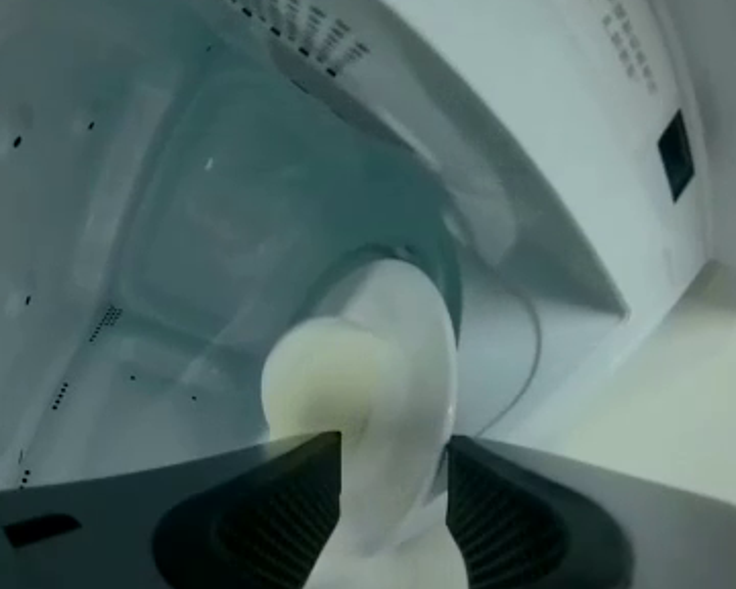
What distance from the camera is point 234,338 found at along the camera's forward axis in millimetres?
349

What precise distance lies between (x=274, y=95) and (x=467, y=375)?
25.0cm

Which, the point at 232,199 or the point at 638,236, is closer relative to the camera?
the point at 638,236

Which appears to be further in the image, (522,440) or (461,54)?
(522,440)

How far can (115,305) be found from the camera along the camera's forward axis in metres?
0.285

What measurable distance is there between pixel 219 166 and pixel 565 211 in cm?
28.0

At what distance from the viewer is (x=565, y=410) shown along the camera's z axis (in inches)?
3.82

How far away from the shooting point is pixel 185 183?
251 mm

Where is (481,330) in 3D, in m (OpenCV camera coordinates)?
(0.045, 0.014, 0.117)

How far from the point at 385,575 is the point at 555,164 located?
0.232m

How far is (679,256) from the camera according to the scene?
6.6cm

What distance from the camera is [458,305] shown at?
0.429 ft

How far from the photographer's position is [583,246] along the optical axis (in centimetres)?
5.6

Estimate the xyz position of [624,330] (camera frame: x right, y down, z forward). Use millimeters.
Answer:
(80, 12, 78)

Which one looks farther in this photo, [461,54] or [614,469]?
[614,469]

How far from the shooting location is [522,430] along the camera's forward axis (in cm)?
9.6

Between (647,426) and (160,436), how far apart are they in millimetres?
347

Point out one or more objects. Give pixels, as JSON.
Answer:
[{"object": "white plate", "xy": [411, 336]}]
